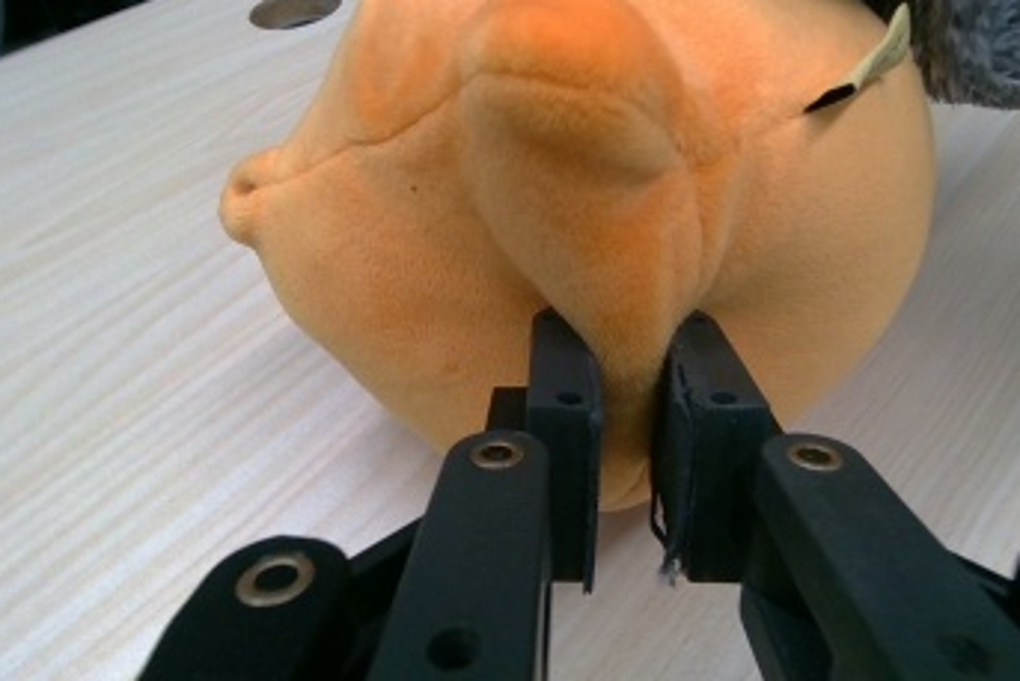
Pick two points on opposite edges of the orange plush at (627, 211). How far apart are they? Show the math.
True size: about 11.1 cm
Opposite edges: (358, 13), (850, 374)
Size in pixels = sqrt((850 - 358)^2 + (374 - 13)^2) = 610 px
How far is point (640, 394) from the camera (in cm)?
9.6
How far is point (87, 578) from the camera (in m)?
0.15
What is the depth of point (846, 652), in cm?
5.4
